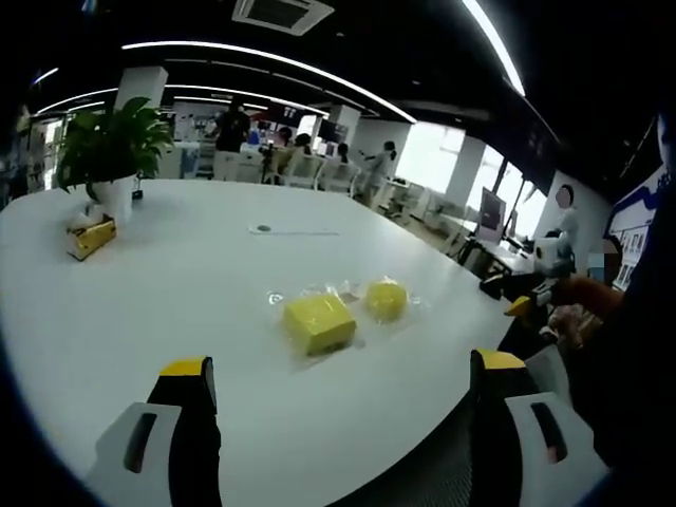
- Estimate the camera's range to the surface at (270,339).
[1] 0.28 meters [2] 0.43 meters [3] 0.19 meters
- [1]
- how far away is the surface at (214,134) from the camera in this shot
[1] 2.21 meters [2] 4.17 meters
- [1]
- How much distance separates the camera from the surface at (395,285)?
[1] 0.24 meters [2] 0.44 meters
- [2]
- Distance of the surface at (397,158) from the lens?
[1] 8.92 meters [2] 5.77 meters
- [2]
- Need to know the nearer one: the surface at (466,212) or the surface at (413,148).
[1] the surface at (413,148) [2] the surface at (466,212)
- [2]
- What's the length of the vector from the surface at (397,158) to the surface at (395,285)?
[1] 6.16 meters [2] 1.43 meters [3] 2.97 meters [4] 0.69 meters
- [1]
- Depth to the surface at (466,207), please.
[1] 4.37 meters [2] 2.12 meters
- [1]
